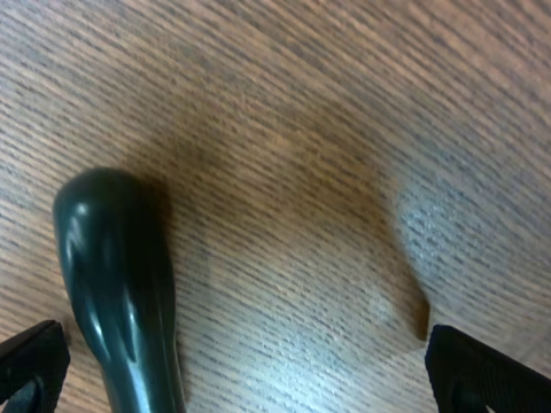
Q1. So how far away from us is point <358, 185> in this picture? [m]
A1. About 0.090 meters.

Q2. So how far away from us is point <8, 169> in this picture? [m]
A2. About 0.081 meters.

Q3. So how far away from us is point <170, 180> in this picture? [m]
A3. About 0.086 meters.

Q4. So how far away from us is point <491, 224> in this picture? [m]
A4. About 0.096 meters.

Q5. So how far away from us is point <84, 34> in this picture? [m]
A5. About 0.074 meters.

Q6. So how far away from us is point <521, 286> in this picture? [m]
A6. About 0.103 meters.

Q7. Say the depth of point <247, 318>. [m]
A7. 0.099 meters from the camera.

